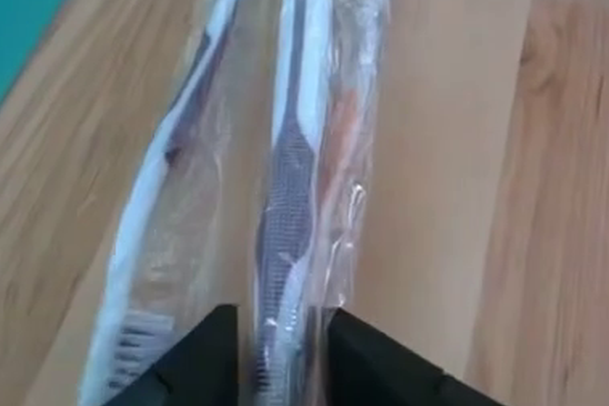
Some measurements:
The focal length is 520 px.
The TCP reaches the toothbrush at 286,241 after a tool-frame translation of 0.2 centimetres right, 1.5 centimetres up and 1.1 centimetres forward.
